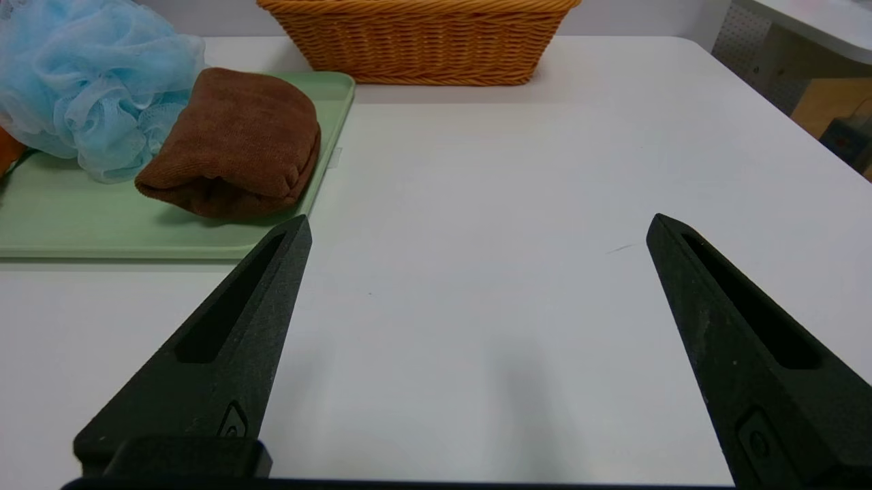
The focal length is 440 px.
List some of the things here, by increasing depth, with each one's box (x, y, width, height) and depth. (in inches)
- black plastic part: [647, 214, 225, 275]; 2.6 in
- black plastic part: [74, 216, 237, 261]; 2.7 in
- brown folded towel: [135, 68, 185, 152]; 10.0 in
- blue mesh bath sponge: [0, 0, 204, 183]; 11.4 in
- green tray: [0, 72, 354, 187]; 11.8 in
- orange object: [0, 128, 27, 50]; 13.2 in
- brown wicker basket: [258, 0, 323, 86]; 16.1 in

